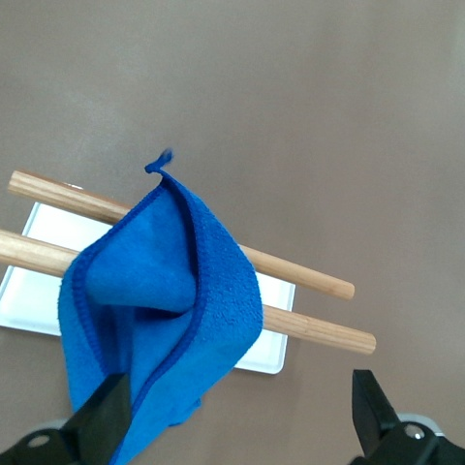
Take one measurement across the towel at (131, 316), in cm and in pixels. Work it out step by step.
True size ≈ 11.2 cm
Opposite edges: (66, 364), (235, 242)
Size in the image = sqrt((235 - 66)^2 + (364 - 242)^2) = 208 px
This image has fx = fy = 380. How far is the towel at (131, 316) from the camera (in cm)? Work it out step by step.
Distance = focal length * true size / size in the image = 380 * 11.2 / 208 = 20.5 cm
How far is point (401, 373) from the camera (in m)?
0.421
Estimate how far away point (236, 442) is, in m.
0.323
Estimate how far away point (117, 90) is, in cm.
34.9
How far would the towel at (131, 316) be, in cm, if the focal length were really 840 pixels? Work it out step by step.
Distance = focal length * true size / size in the image = 840 * 11.2 / 208 = 45.2 cm
